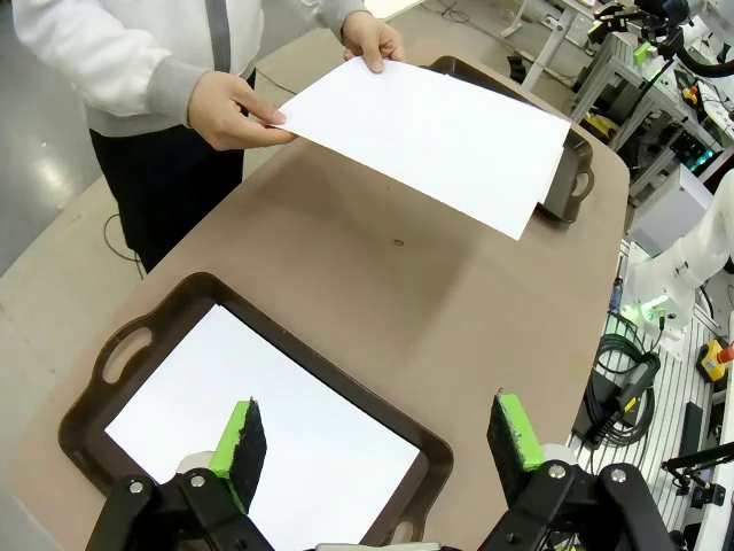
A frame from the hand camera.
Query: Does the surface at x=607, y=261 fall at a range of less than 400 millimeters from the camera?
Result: no
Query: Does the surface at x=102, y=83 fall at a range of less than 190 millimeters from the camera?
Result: no
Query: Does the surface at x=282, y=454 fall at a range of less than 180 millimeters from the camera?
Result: no
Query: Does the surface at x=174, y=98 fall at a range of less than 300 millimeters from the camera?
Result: no
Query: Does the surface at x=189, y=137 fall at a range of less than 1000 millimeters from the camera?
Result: yes
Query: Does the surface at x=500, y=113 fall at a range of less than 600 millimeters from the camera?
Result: yes
